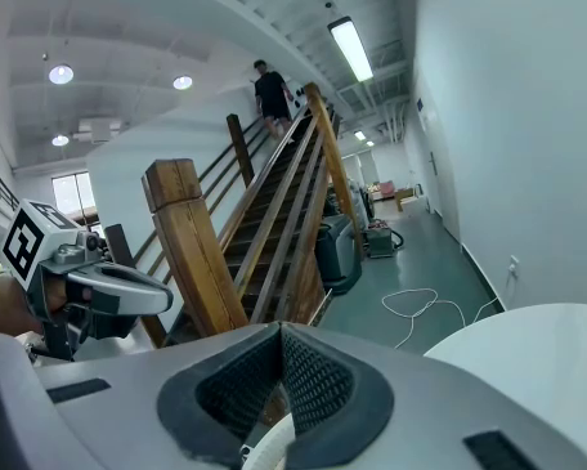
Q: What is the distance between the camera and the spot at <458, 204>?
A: 1.70 m.
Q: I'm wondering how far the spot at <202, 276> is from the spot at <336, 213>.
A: 2.09 m.
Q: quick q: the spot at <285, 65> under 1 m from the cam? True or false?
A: False.
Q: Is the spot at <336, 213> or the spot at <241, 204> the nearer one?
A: The spot at <241, 204>.
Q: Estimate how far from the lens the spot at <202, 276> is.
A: 0.61 m.
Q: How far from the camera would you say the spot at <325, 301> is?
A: 1.68 m.
